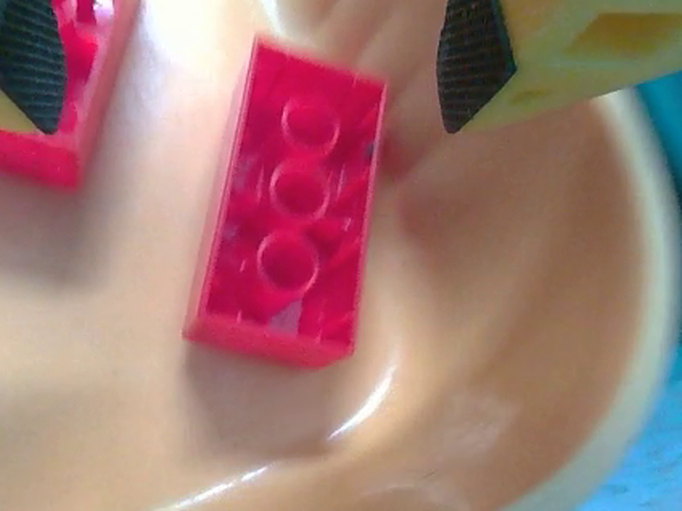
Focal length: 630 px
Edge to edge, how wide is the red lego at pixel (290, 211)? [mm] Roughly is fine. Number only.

30

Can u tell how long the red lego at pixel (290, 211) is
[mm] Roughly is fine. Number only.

64

